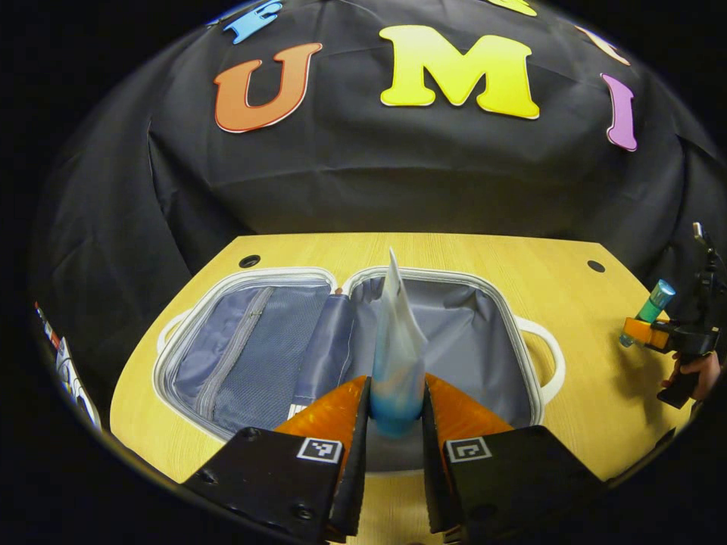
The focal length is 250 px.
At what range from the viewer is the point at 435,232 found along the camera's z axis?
21.73 inches

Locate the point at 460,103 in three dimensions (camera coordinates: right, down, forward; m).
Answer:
(0.177, -0.393, 0.339)

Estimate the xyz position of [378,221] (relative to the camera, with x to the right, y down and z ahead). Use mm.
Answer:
(33, -137, 555)

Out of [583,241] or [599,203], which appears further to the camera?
[583,241]

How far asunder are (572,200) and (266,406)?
0.742 meters

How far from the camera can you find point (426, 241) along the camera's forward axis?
1.736ft

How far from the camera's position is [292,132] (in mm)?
433

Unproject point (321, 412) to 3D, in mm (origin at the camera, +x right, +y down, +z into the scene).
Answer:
(-23, 74, 95)

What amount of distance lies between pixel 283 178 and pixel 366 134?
0.221 meters

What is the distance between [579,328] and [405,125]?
540mm

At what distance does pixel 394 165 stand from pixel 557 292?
1.446 ft

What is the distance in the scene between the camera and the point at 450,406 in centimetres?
9.4

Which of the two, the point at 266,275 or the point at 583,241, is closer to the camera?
the point at 266,275

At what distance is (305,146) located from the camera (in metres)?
0.455

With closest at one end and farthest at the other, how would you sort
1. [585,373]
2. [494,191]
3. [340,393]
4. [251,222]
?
[340,393] → [585,373] → [494,191] → [251,222]

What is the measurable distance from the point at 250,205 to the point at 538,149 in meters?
0.712

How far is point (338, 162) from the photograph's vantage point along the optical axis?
47.2cm

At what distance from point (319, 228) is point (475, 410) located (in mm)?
565

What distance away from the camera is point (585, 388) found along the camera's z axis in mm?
173

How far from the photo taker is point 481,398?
0.672 feet

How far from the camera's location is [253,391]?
8.06 inches

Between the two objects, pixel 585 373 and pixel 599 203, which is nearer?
pixel 585 373

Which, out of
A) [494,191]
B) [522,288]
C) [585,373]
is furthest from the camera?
[494,191]
